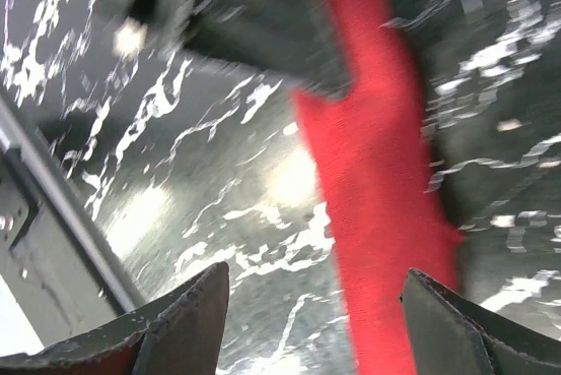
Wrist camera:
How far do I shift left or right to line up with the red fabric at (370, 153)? right 2.8 cm
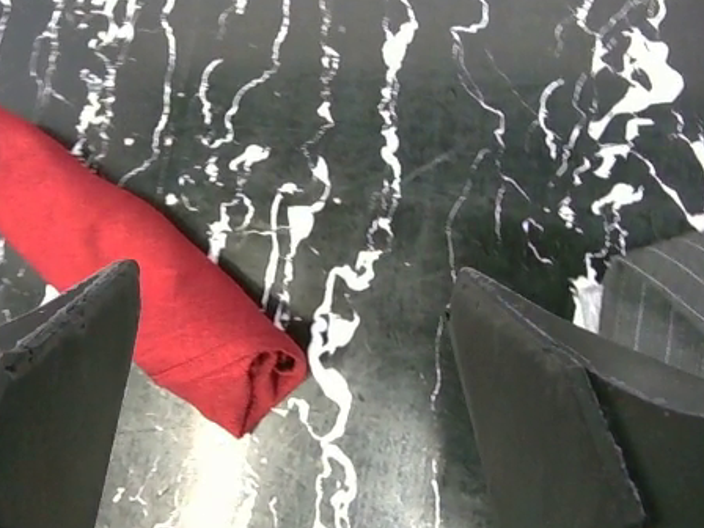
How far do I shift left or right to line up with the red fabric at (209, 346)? left 3.8 cm
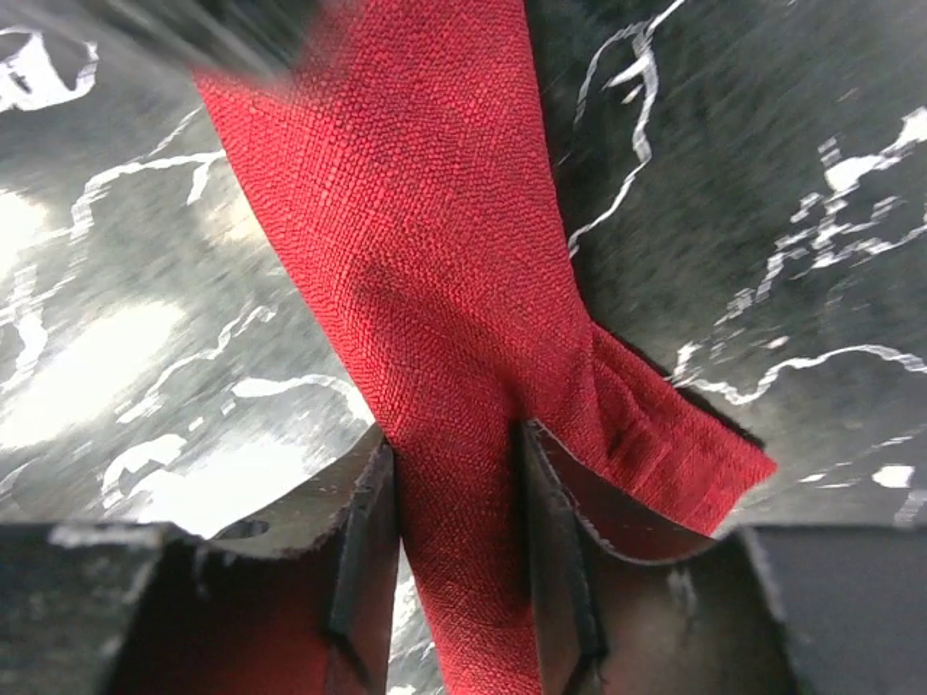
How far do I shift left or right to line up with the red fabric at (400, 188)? left 1.1 cm
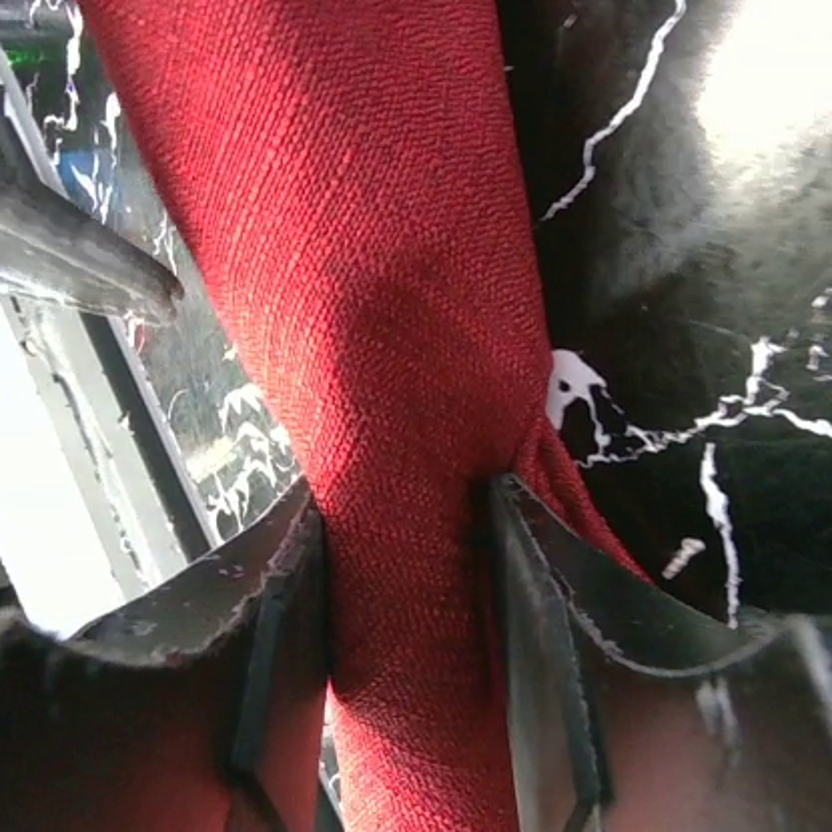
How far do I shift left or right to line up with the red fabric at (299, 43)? left 1.4 cm
